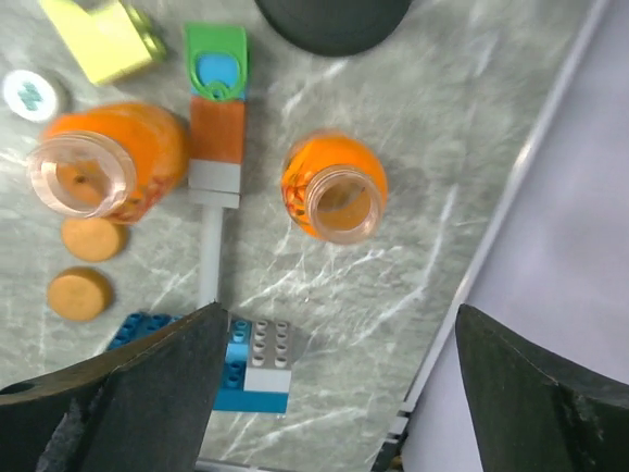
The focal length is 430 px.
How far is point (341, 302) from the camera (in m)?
0.361
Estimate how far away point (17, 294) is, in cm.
31.4
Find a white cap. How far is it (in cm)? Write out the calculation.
Position in the image: (35, 97)
Edges: (28, 119), (39, 74)
Apparent size = √((39 - 28)² + (119 - 74)²) = 46 px
Actual size ≈ 2.8 cm
Depth = focal length × actual size / apparent size = 430 × 2.8 / 46 = 26.2 cm
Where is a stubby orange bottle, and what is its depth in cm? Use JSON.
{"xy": [107, 162], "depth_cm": 19.3}
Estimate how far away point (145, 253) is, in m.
0.318
